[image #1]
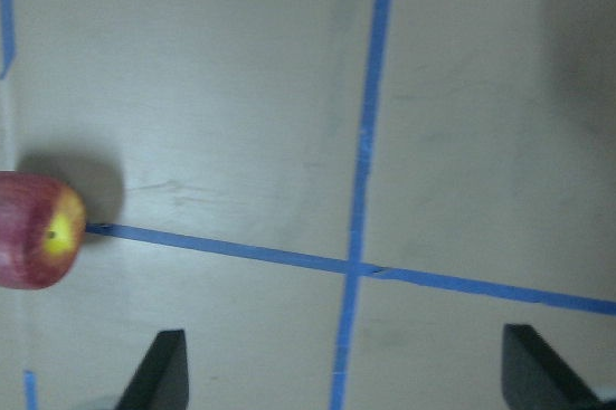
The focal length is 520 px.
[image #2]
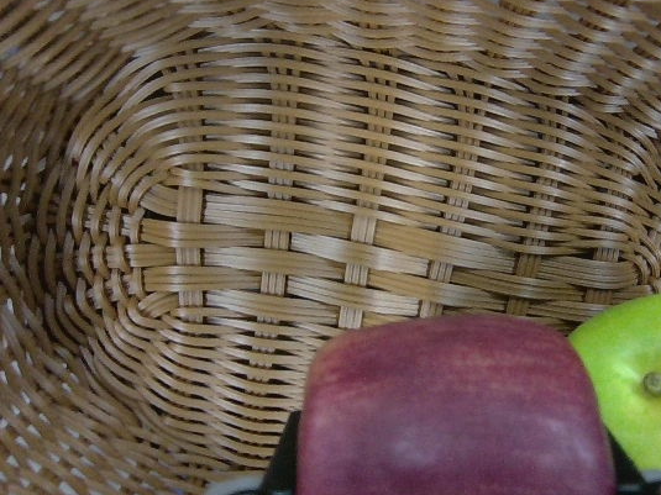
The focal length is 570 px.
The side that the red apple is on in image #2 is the right.
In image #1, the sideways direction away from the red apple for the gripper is right.
